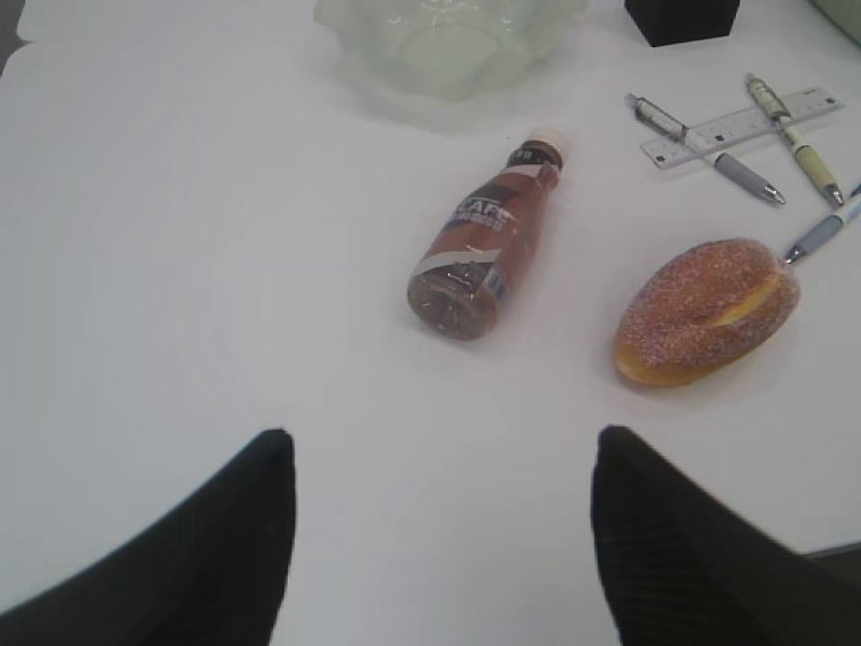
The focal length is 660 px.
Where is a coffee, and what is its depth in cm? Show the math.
Location: (483, 257)
Endpoints: (454, 211), (532, 260)
Apparent size = sqrt((532 - 454)^2 + (260 - 211)^2) = 92 px
True size ≈ 5.7 cm
Depth = focal length * true size / apparent size = 660 * 5.7 / 92 = 40.9 cm
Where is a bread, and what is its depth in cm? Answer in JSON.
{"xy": [702, 311], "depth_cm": 34.9}
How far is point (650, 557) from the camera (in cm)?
9.3
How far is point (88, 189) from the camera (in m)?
0.509
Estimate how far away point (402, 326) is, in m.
0.420
